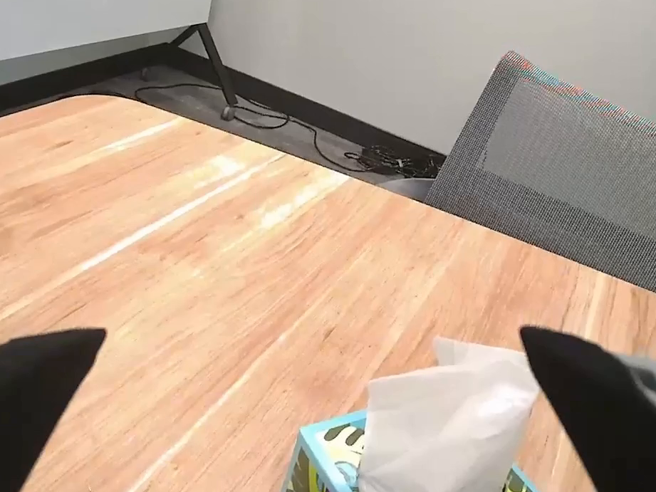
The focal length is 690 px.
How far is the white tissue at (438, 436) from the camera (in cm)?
33.2
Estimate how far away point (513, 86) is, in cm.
112.6
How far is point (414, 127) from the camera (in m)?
2.752
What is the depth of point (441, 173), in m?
1.182
